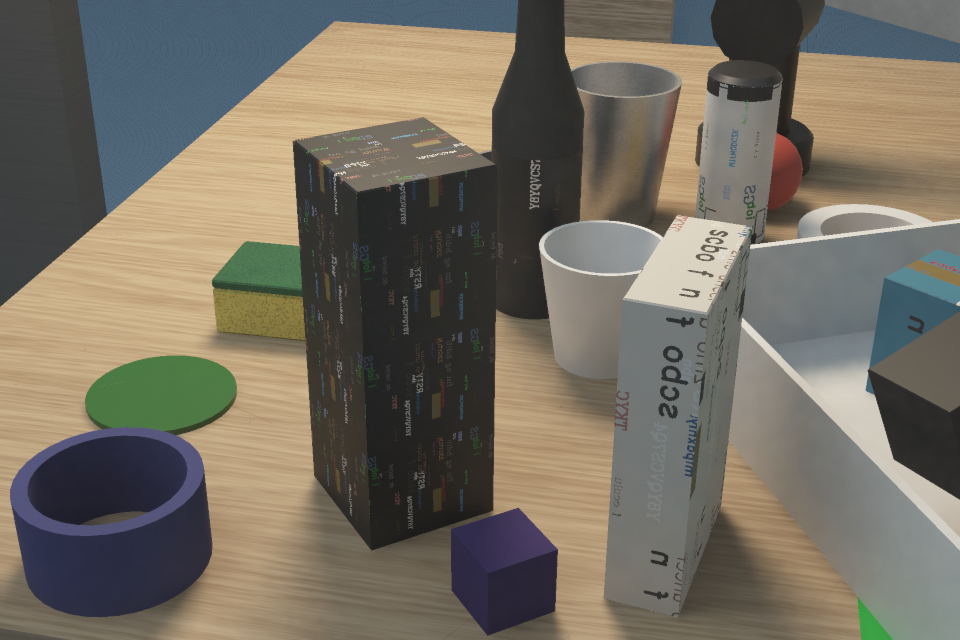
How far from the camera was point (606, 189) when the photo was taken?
3.295ft

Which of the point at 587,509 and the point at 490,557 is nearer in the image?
the point at 490,557

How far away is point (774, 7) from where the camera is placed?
1.039m

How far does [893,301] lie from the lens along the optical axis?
77.1cm

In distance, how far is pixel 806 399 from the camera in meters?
0.667

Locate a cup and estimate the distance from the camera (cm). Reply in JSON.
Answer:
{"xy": [590, 294], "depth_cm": 78.9}

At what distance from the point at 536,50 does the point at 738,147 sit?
203 mm

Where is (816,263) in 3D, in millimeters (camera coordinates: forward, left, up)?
(838, -214, 36)

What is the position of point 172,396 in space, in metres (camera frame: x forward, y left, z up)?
(0.797, 0.186, -0.046)

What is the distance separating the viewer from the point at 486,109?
1276mm

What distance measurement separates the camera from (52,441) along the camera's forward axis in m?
0.760

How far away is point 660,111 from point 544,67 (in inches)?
6.91

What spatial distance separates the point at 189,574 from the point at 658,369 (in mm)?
253

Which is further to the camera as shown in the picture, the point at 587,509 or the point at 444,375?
the point at 587,509

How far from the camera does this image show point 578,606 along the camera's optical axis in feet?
2.087

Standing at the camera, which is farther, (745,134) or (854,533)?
(745,134)

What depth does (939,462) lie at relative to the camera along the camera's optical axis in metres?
0.616

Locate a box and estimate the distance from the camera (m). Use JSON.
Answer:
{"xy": [399, 324], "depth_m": 0.621}

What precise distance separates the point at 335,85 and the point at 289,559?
0.763m
